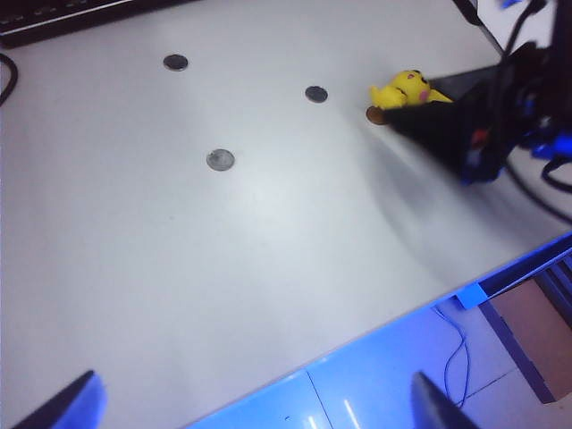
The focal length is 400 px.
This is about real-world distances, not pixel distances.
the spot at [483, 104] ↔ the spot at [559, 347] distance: 106.9 cm
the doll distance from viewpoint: 31.8 cm
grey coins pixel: [221, 161]
